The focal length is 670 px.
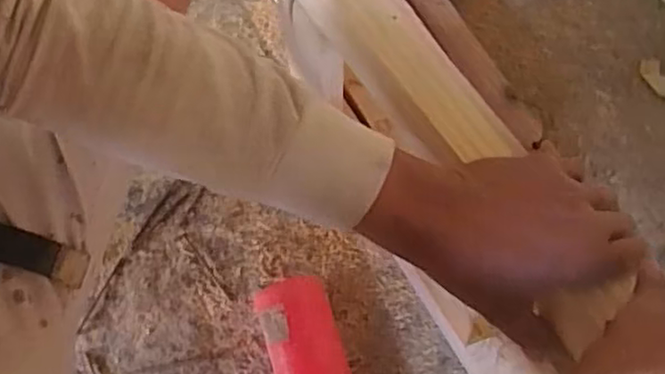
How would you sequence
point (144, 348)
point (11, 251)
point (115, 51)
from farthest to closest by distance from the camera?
point (144, 348) → point (11, 251) → point (115, 51)

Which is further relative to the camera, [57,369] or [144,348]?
[144,348]

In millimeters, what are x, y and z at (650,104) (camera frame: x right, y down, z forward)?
(350, -90, 738)

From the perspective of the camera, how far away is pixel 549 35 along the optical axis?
0.753 m

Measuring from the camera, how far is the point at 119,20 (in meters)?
0.329

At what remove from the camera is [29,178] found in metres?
0.444

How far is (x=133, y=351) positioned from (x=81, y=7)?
448 mm

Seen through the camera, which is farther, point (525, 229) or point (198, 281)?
point (198, 281)

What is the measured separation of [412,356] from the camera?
667mm

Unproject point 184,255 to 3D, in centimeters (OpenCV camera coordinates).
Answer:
(-15.6, 7.3, 70.7)

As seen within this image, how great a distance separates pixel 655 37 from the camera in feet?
2.459

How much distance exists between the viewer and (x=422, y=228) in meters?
0.360

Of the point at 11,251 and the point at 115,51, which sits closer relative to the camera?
the point at 115,51

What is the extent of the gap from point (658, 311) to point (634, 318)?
0.036ft

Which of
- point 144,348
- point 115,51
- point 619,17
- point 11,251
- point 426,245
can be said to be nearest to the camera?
point 115,51

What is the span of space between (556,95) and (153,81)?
21.19 inches

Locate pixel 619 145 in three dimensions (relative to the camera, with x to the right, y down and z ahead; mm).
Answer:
(319, -46, 744)

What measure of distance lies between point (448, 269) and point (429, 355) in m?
0.329

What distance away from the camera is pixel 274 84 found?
13.67 inches

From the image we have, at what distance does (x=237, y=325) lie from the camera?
0.685m

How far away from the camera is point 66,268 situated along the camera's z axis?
0.451 metres

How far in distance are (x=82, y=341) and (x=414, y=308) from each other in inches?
13.36

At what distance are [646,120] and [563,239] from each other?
18.18 inches
